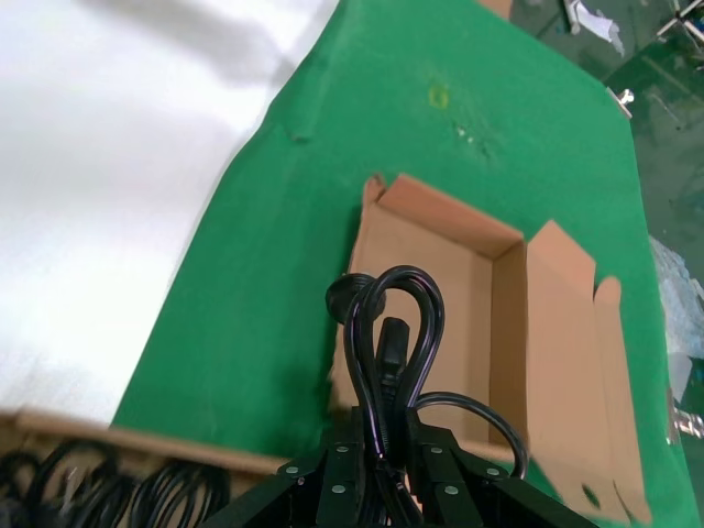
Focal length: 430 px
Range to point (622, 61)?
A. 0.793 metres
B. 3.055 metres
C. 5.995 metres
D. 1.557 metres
B.
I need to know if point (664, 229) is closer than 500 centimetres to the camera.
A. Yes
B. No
A.
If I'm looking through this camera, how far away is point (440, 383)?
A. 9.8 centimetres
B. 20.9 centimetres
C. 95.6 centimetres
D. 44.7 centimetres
D.
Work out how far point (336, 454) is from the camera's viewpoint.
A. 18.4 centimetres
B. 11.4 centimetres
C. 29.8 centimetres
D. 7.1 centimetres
B.
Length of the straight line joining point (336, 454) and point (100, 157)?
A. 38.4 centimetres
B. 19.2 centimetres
A.
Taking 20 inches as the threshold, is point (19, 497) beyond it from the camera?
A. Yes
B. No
B.
